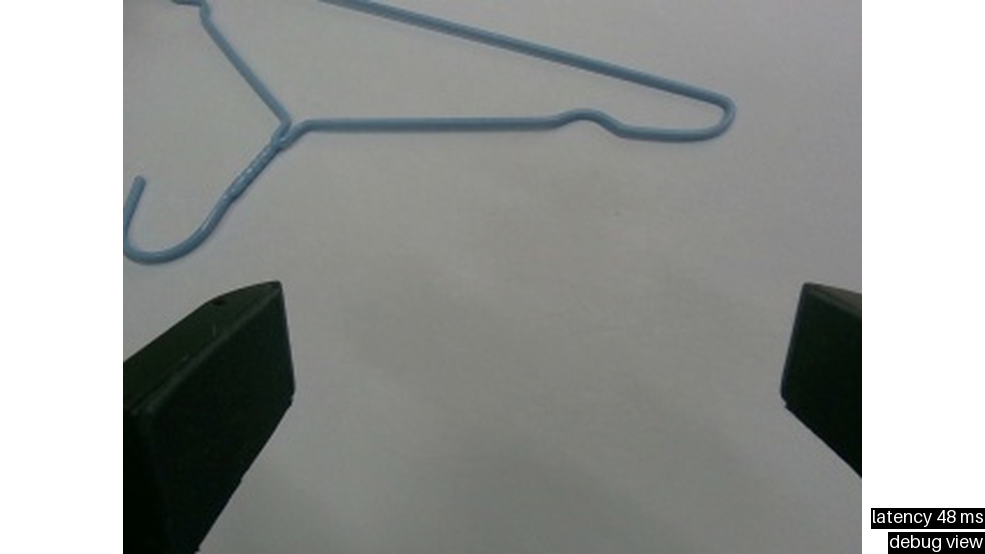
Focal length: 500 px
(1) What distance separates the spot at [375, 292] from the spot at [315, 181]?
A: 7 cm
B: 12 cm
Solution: A
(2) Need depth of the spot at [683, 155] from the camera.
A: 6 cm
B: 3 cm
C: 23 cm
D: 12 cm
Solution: C
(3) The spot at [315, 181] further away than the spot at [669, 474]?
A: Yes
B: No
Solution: A
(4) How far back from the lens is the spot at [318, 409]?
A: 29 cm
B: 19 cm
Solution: B
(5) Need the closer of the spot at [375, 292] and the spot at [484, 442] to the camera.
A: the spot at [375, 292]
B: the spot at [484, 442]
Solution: B
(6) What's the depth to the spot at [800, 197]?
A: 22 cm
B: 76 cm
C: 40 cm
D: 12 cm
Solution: A
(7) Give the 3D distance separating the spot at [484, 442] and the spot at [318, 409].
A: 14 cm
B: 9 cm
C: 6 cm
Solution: C
